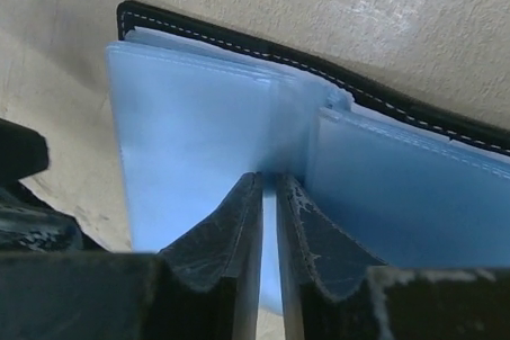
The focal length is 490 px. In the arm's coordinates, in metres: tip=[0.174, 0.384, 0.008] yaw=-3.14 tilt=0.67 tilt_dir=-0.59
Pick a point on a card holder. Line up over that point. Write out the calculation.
Card holder: at (449, 191)
Going straight down, the gripper lands at: (282, 176)
Error right in the picture ≈ 0.053 m
Error up in the picture ≈ 0.024 m, after correcting for the viewing angle (in raw pixels, the point is below the landing spot)
Picture right, in the arm's axes = (cos(yaw), sin(yaw)) = (cos(-3.14), sin(-3.14)) = (-1.000, -0.002)
Picture up, in the arm's axes = (-sin(yaw), cos(yaw)) = (0.002, -1.000)
Move = error right × picture right + error up × picture up = 0.053 × (-1.000, -0.002) + 0.024 × (0.002, -1.000) = (-0.053, -0.024) m
New position = tip + move = (0.174, 0.384) + (-0.053, -0.024) = (0.121, 0.360) m
Length of the move = √((-0.053)² + (-0.024)²) = 0.058 m
Already lined up (within 0.02 m)? 0.058 ≥ 0.02, so no
